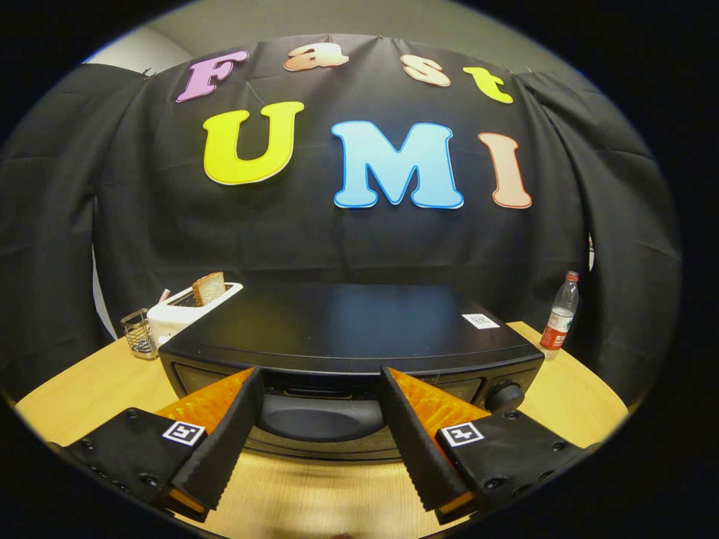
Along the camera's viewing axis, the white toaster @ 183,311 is 291 millimeters out.
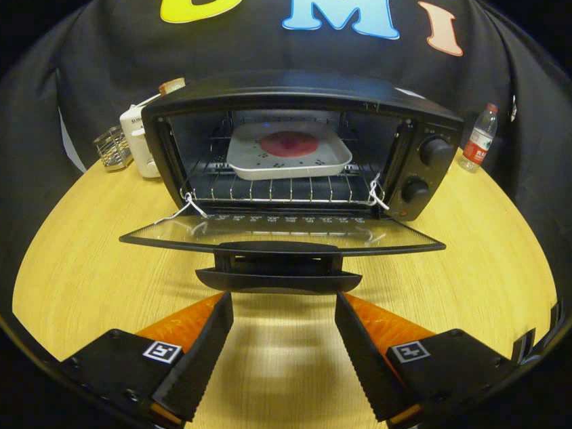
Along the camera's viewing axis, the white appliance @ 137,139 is 295 millimeters out.
